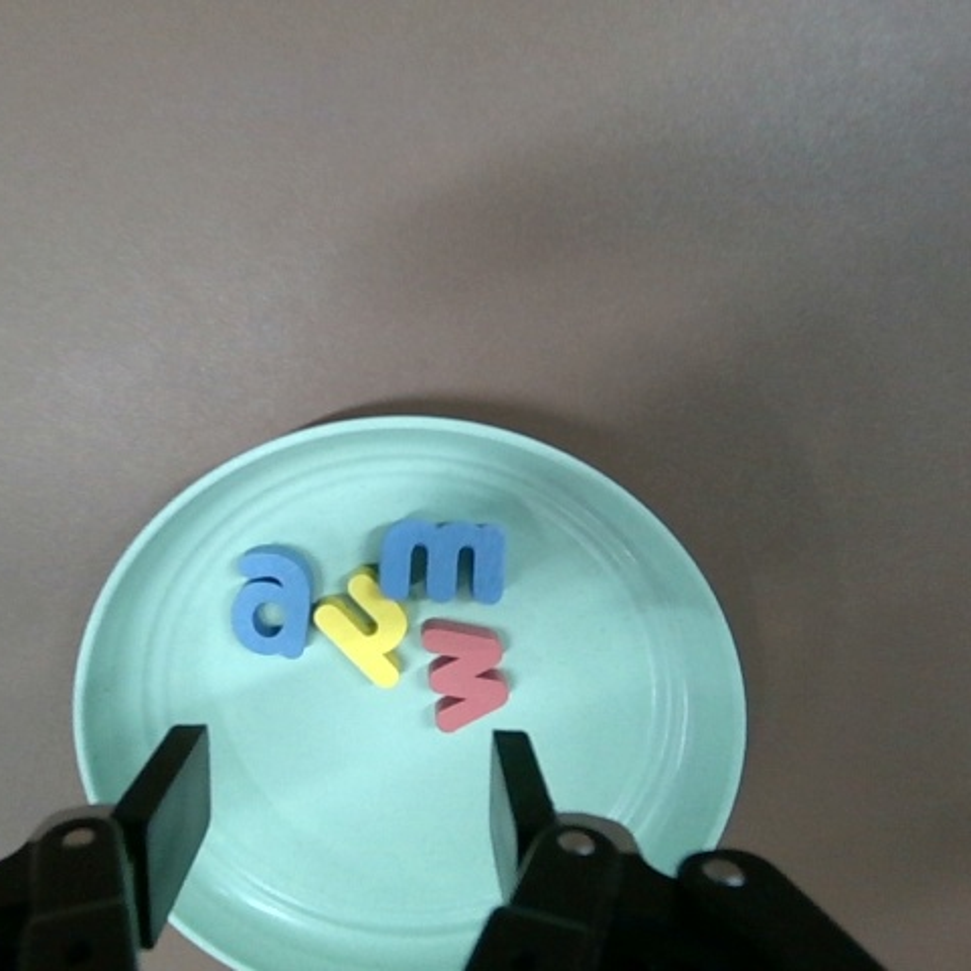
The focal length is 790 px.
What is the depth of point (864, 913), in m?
0.270
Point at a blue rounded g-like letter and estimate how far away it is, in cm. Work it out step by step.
Location: (278, 575)
Edges: (266, 654), (280, 546)
Size in the image = sqrt((280 - 266)^2 + (654 - 546)^2) = 109 px
Real size ≈ 3.5 cm
Depth = focal length * real size / size in the image = 790 * 3.5 / 109 = 25.4 cm
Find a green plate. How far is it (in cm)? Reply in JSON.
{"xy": [344, 858], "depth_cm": 26.7}
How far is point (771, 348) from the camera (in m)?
0.226
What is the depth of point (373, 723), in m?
0.255
